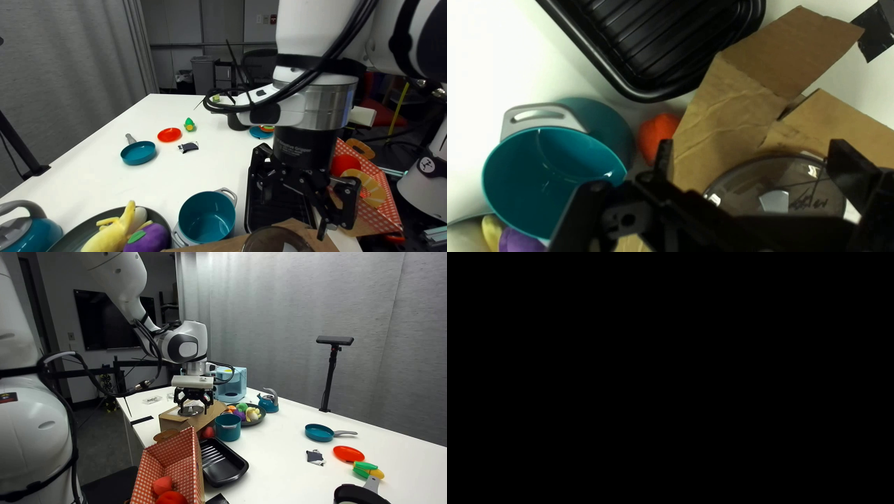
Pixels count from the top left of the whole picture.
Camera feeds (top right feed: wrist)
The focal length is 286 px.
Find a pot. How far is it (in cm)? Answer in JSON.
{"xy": [552, 177], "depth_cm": 30.1}
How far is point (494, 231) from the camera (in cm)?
30.2
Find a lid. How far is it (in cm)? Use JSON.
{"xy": [774, 183], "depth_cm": 19.3}
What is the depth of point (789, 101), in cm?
17.4
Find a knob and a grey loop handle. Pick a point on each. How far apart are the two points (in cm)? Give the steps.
Knob: pixel (773, 201), depth ~ 19.5 cm
Grey loop handle: pixel (571, 120), depth ~ 21.1 cm
Offset across the image ~ 15.4 cm
Depth offset = 21.1 - 19.5 = 1.6 cm
Straight-line distance = sqrt(offset across the image**2 + depth offset**2) = sqrt(15.4**2 + 1.6**2) = 15.5 cm
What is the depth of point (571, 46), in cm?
26.6
